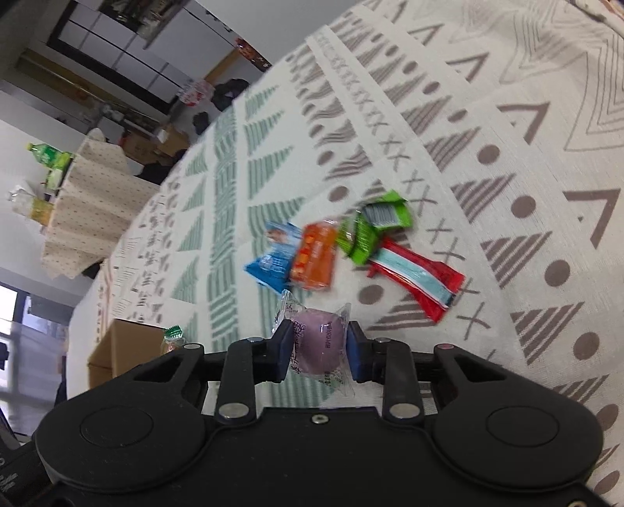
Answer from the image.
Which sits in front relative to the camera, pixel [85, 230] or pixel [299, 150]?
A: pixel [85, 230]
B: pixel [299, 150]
B
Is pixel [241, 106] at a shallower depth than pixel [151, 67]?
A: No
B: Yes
B
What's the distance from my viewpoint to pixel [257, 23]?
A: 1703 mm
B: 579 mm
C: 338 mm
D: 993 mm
D
